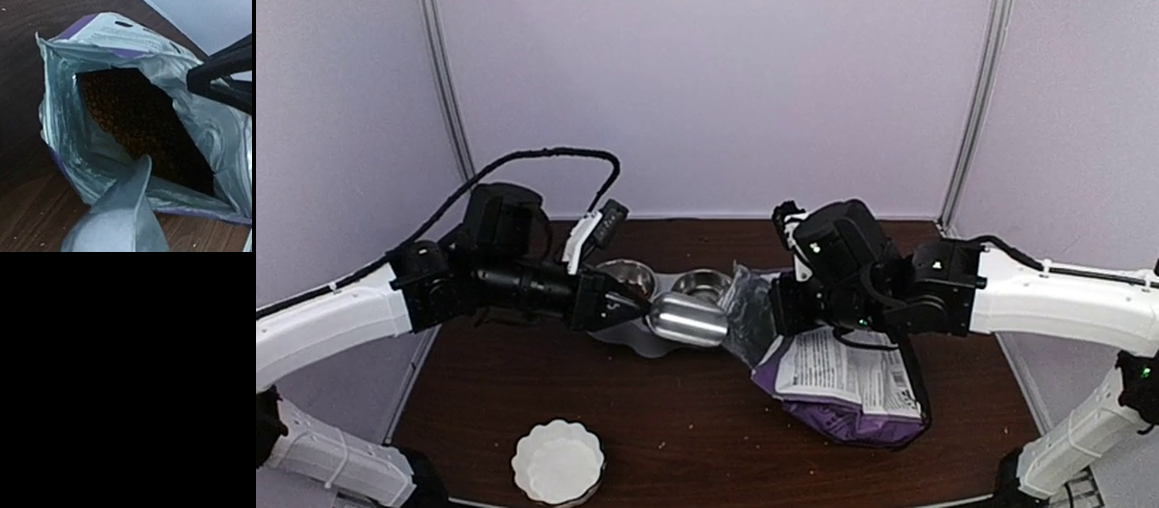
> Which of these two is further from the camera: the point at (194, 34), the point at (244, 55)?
The point at (194, 34)
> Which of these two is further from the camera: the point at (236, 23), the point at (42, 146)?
The point at (236, 23)
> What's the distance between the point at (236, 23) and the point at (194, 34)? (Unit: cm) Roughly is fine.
11 centimeters
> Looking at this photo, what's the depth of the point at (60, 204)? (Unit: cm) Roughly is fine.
36 centimeters
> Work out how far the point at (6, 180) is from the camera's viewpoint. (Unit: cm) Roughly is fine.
34 centimeters
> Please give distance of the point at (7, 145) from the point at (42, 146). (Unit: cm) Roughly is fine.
4 centimeters
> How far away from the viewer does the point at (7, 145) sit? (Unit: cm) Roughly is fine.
37 centimeters
